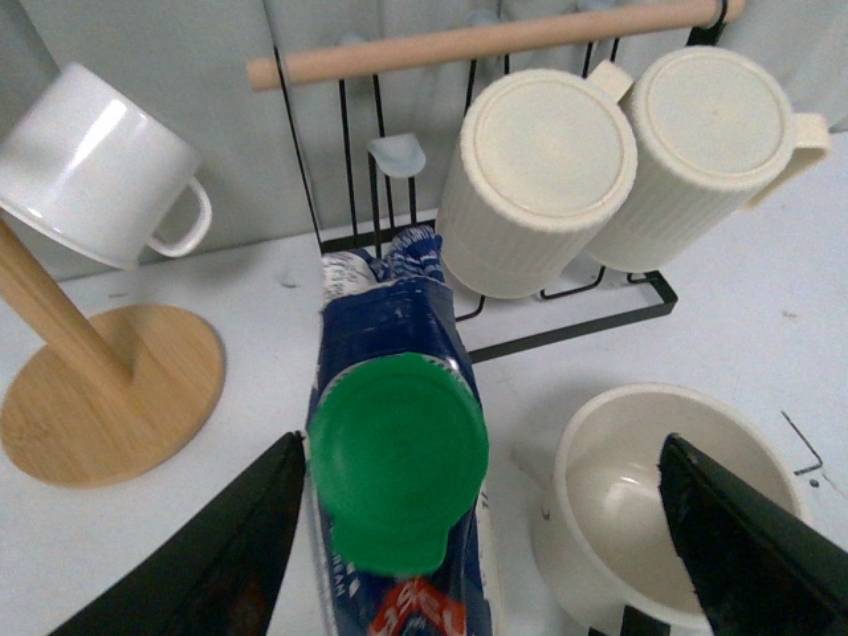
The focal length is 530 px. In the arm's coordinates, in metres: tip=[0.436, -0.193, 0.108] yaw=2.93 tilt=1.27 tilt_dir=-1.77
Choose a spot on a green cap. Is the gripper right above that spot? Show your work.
Green cap: pixel (398, 477)
Spot straight below the gripper: (470, 437)
Offset right in the picture ≈ -0.013 m
Offset up in the picture ≈ -0.015 m
Picture right, in the arm's axes = (cos(yaw), sin(yaw)) = (cos(2.93), sin(2.93)) = (-0.978, 0.210)
Picture up, in the arm's axes = (-sin(yaw), cos(yaw)) = (-0.210, -0.978)
Move = offset right * picture right + offset up * picture up = -0.013 * (-0.978, 0.210) + (-0.015) * (-0.210, -0.978) = (0.016, 0.012) m
Goal = tip + move = (0.436, -0.193) + (0.016, 0.012) = (0.452, -0.181) m
Length of the move = sqrt(0.016^2 + 0.012^2) = 0.02000 m
Lined up (within 0.02 m)? 0.02000 >= 0.02, so no
